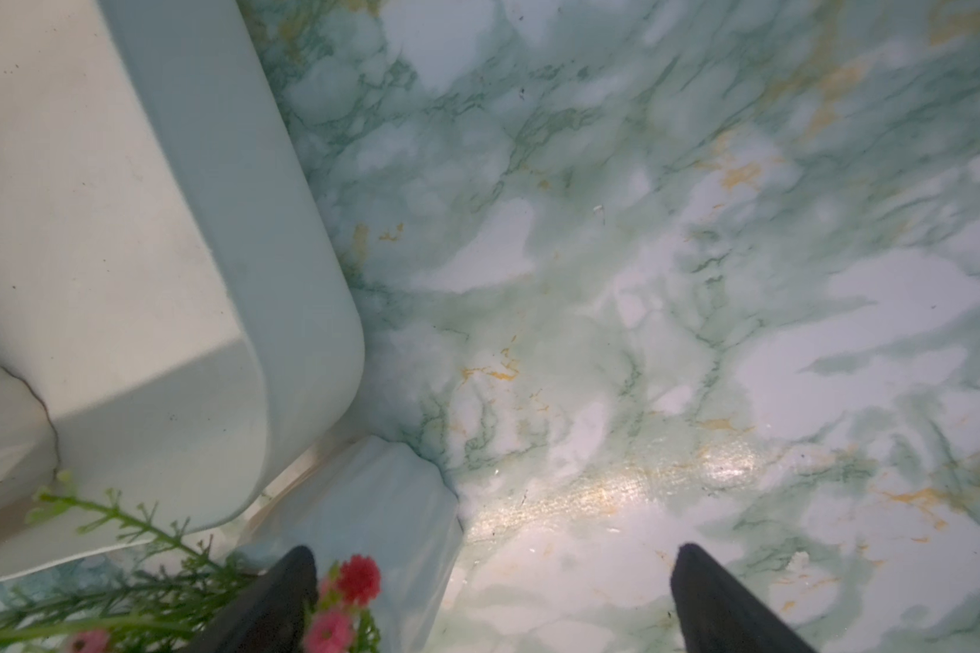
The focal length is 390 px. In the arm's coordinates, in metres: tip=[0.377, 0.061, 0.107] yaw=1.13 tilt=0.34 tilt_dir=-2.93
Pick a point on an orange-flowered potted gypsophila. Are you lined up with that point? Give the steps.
Orange-flowered potted gypsophila: at (73, 646)
Where the gripper would land: (527, 418)
Gap right in the picture ≈ -0.090 m
Gap up in the picture ≈ -0.013 m
Picture right, in the arm's axes = (cos(yaw), sin(yaw)) = (cos(1.13), sin(1.13)) = (0.427, 0.904)
Picture up, in the arm's axes = (-sin(yaw), cos(yaw)) = (-0.904, 0.427)
Move = gap right · picture right + gap up · picture up = -0.090 · (0.427, 0.904) + (-0.013) · (-0.904, 0.427) = (-0.027, -0.087) m
New position = tip + move = (0.377, 0.061) + (-0.027, -0.087) = (0.350, -0.026) m
Length of the move = √((-0.027)² + (-0.087)²) = 0.091 m
Lined up (within 0.02 m)? 0.091 ≥ 0.02, so no
